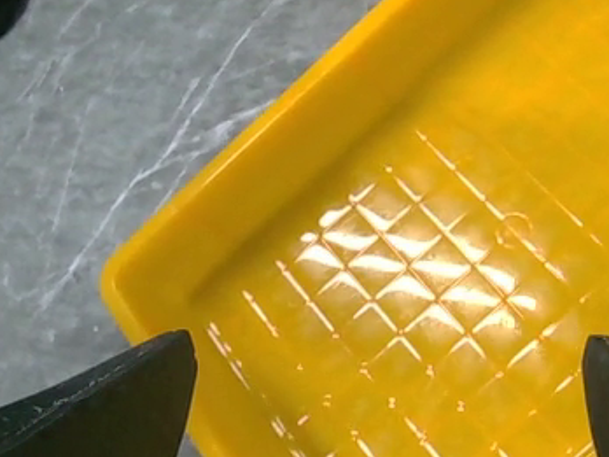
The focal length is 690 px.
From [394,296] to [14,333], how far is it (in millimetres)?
264

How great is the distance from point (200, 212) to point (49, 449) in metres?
0.290

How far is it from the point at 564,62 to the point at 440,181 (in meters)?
0.096

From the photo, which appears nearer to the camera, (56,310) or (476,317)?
(476,317)

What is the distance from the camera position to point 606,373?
4.94 inches

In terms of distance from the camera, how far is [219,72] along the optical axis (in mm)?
473

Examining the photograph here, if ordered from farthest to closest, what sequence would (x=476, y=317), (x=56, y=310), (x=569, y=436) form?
1. (x=56, y=310)
2. (x=476, y=317)
3. (x=569, y=436)

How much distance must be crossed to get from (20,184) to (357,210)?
258mm

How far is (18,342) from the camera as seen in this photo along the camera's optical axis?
47.9 centimetres

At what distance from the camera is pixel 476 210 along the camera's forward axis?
1.217 ft

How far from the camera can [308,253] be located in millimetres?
406

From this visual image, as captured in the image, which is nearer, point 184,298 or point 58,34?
point 184,298

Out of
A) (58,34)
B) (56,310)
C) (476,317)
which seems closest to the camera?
(476,317)

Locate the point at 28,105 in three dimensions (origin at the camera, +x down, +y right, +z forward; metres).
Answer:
(-0.087, -0.196, 0.535)

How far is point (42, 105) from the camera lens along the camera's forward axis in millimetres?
530

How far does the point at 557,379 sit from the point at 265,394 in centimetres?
16.2

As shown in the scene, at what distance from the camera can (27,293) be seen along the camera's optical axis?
1.600 ft

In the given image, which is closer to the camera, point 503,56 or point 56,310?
point 503,56

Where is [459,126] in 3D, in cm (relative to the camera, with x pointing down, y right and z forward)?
(-5.8, 8.9, 38.9)

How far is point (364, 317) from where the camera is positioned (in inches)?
14.99

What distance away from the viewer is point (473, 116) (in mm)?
387

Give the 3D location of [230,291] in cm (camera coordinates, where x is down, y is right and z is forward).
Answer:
(3.8, -4.3, 41.9)

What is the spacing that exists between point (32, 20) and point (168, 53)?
0.133 metres
